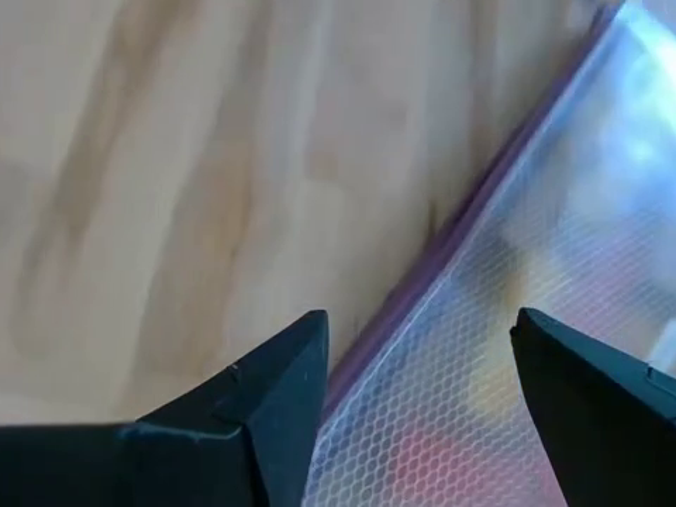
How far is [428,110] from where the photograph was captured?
0.222 metres

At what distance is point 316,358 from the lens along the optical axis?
0.090 m

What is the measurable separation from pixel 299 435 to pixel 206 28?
197mm

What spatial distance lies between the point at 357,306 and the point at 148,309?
3.14 inches

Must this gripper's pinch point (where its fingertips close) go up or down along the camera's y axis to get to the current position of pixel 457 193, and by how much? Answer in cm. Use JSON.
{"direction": "up", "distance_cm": 4.7}

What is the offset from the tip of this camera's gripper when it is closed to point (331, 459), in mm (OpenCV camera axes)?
(-23, 59, 64)

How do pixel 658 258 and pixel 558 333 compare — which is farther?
pixel 658 258

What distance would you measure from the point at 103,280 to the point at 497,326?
153 millimetres

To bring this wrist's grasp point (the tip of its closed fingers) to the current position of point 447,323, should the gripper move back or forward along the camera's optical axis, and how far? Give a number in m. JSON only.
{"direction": "forward", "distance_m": 0.071}

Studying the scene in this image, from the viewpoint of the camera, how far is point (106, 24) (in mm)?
207

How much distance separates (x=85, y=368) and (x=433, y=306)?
128 millimetres

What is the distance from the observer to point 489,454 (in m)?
0.178

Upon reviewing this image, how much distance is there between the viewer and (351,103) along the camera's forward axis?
8.50 inches

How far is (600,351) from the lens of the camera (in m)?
0.077

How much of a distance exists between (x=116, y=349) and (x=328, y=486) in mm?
92

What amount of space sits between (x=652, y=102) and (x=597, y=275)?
0.102 meters

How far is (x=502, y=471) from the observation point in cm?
17.7

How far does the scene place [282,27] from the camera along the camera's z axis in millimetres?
221

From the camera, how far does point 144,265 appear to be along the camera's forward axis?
0.182 metres

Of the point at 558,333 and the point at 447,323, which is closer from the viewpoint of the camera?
the point at 558,333

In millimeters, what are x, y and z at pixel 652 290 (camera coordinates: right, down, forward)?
(141, 17, 191)

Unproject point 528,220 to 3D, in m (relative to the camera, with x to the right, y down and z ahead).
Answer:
(0.082, -0.014, 0.188)

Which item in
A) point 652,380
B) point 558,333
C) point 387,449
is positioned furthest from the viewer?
point 387,449

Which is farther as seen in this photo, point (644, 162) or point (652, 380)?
point (644, 162)

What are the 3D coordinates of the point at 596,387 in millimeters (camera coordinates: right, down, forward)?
(41, 21, 69)

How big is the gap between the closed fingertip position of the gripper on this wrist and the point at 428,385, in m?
0.082

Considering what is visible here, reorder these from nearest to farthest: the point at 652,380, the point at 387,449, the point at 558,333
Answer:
the point at 652,380 → the point at 558,333 → the point at 387,449
